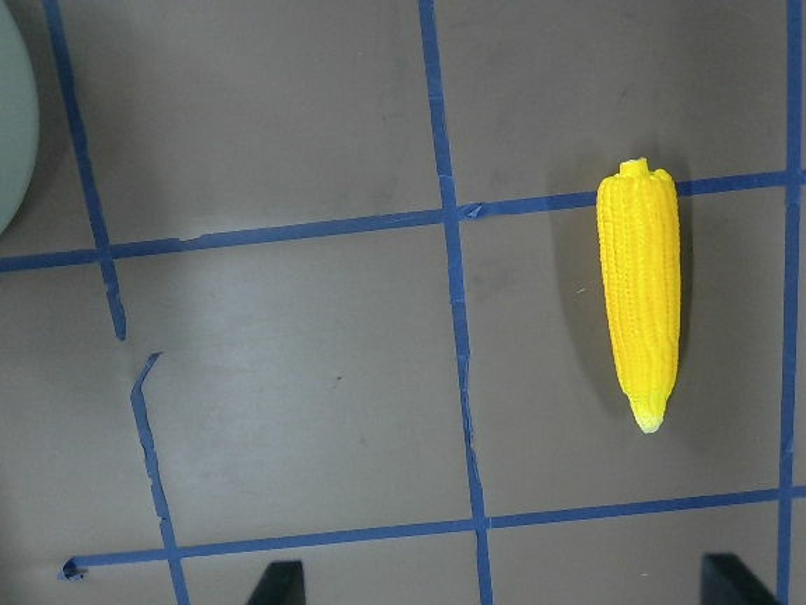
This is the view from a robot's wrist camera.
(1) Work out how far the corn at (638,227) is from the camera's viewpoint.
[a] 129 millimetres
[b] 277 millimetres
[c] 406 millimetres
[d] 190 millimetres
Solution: [c]
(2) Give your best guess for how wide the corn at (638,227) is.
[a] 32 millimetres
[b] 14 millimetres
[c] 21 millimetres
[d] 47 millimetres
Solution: [d]
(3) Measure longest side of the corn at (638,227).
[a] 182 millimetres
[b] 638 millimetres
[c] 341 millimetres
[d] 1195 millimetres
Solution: [a]
